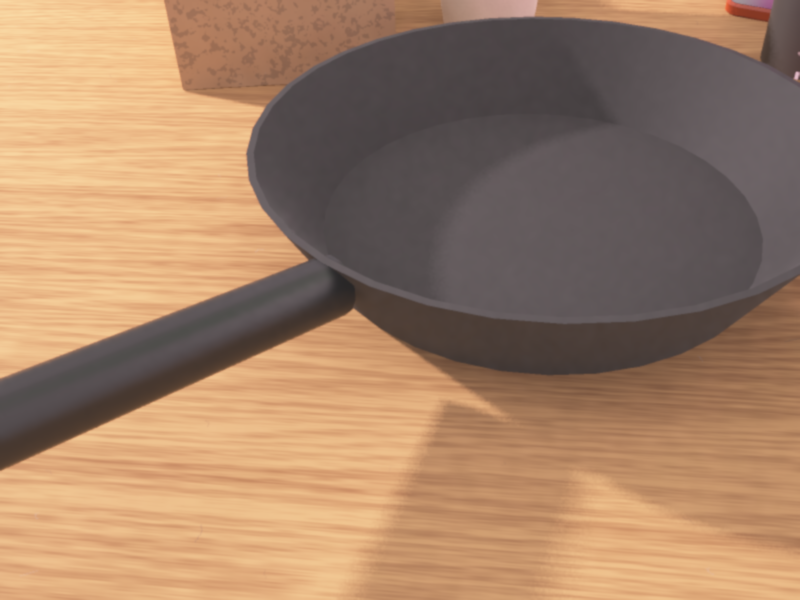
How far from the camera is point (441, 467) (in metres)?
0.272

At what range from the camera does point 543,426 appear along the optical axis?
28.4cm

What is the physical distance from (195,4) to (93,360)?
0.290 meters

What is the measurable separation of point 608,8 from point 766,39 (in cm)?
12.1

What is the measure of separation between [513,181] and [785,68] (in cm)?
18.5

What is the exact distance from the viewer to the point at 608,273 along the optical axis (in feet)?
1.112

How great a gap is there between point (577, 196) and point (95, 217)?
219mm

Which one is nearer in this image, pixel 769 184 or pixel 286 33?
pixel 769 184

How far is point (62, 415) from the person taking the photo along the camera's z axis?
219 millimetres

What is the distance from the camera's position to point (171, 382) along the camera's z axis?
0.241 m

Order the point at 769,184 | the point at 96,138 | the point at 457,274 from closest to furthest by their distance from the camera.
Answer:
the point at 457,274 < the point at 769,184 < the point at 96,138

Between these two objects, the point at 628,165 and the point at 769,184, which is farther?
the point at 628,165

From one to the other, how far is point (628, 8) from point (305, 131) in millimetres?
284

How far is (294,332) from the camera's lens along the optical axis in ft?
0.892

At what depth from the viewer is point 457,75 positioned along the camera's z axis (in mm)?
439

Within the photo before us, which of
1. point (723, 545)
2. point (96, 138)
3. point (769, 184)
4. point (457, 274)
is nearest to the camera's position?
point (723, 545)

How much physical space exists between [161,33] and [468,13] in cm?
20.0

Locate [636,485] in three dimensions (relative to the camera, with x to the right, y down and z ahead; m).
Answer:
(0.073, 0.057, 0.264)

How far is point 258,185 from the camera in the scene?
1.055ft

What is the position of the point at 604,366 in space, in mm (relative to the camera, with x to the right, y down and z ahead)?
(70, 23, 295)

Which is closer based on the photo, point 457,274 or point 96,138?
point 457,274

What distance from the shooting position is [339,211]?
0.380 meters

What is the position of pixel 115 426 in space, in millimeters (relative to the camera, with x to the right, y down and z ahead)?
(-97, 43, 291)
